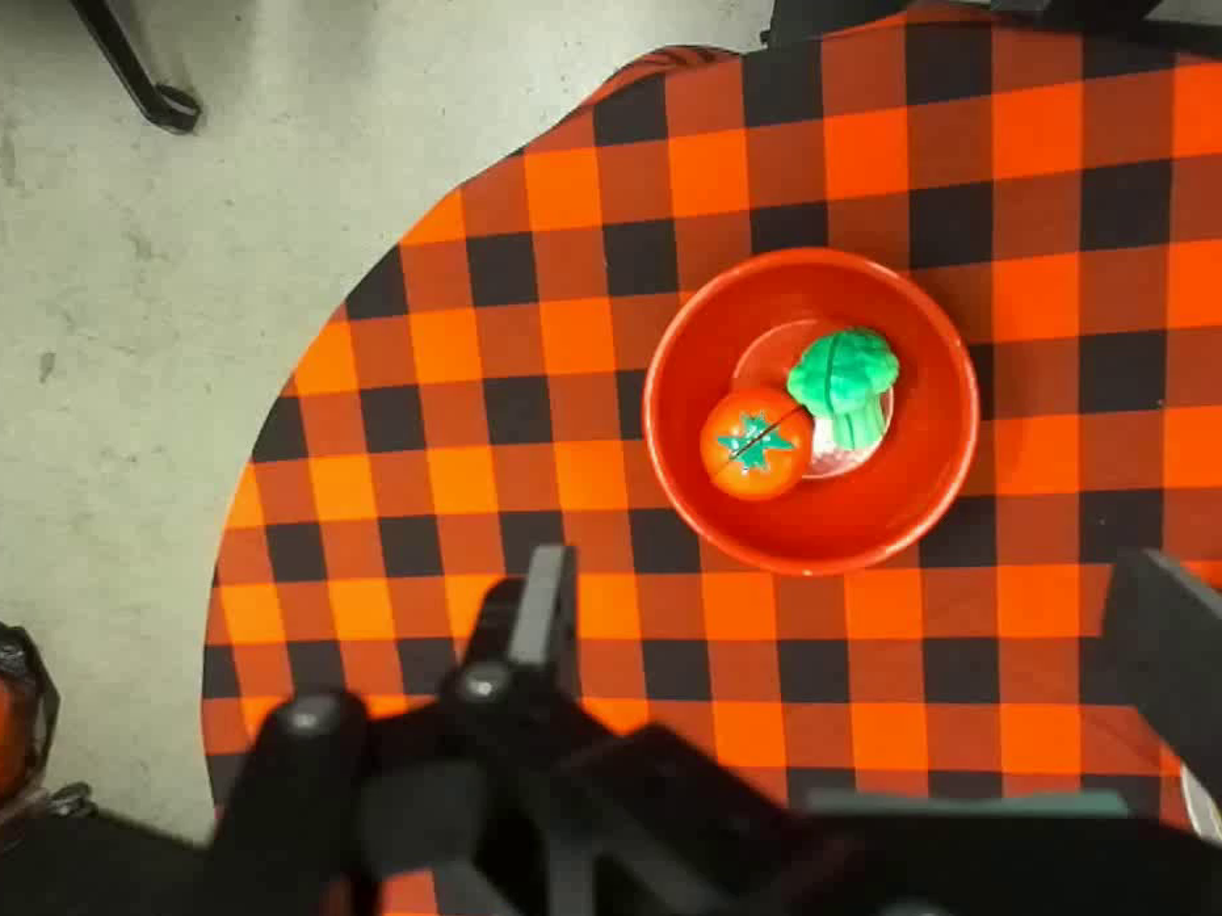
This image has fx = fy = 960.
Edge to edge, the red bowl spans 6.8 inches.
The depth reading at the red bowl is 20.0 inches.
